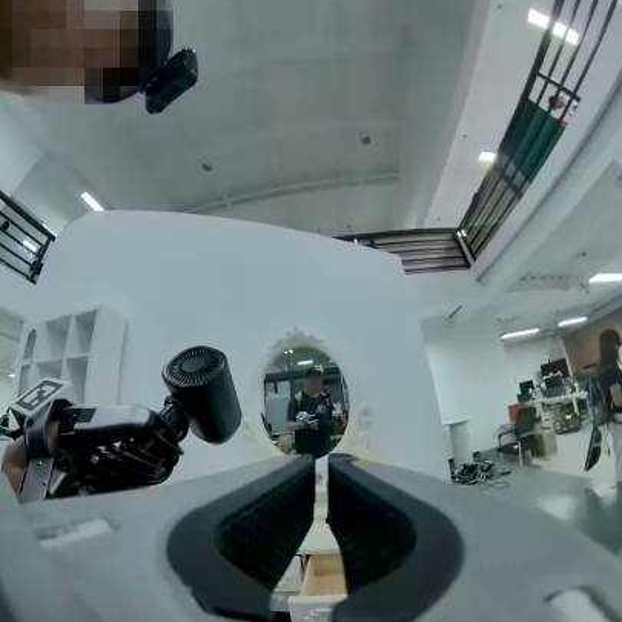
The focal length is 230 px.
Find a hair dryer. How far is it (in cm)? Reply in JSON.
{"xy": [201, 390], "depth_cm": 23.4}
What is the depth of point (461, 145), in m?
3.261
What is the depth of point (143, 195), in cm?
387.6
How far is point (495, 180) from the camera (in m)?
2.289
